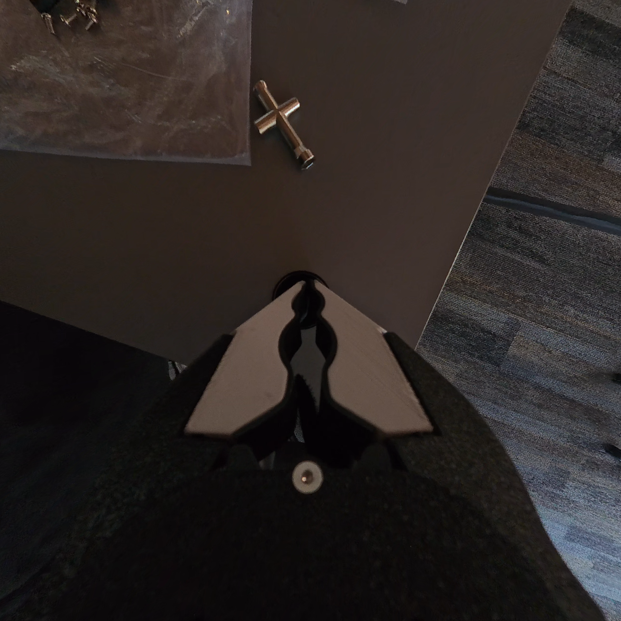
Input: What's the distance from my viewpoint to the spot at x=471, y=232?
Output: 1198 mm
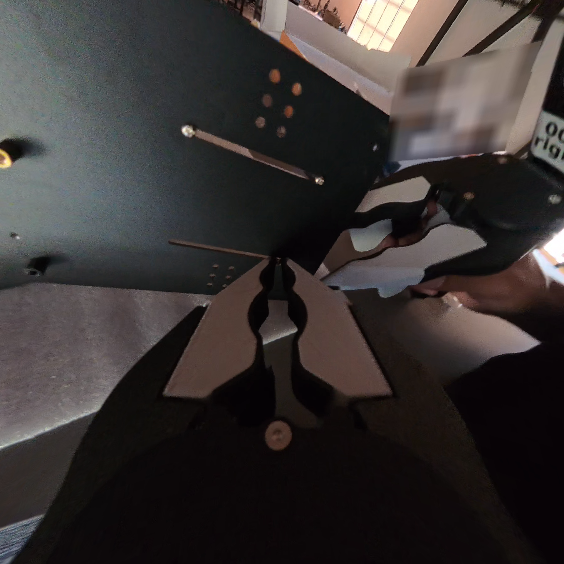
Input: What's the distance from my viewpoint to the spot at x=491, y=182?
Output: 158 mm
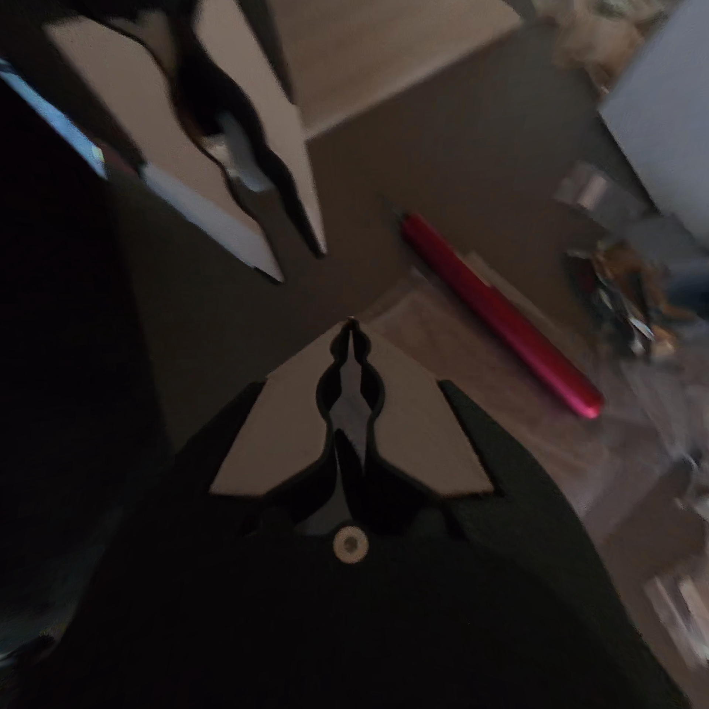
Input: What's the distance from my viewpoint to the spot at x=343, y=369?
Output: 190 mm
